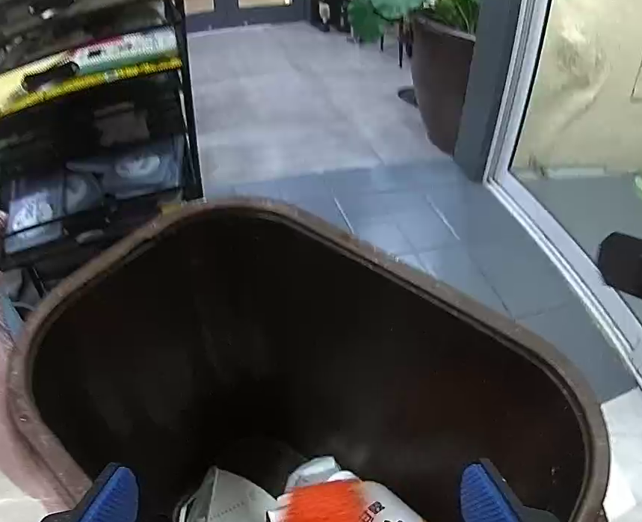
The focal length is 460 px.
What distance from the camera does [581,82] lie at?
133.1 centimetres

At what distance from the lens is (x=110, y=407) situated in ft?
0.922

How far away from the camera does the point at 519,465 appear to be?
240 mm

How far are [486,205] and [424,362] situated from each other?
132.0cm

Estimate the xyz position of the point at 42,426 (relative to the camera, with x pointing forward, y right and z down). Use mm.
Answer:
(173, -129, 71)

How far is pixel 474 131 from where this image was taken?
1486 millimetres

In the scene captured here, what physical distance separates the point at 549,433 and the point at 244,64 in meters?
3.144

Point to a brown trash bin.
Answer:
[523,327]

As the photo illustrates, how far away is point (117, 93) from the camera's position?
606 mm

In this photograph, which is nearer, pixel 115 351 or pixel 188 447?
pixel 115 351

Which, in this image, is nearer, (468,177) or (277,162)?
(468,177)

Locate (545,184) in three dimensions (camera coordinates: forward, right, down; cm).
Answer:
(145.5, 77.7, -29.2)

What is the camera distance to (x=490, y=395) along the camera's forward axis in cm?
25.1

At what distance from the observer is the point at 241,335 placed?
1.218 ft

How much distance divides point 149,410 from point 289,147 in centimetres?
177.2

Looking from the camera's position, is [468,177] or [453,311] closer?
[453,311]

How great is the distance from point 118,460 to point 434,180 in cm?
146.9

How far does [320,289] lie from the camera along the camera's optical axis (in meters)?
0.307
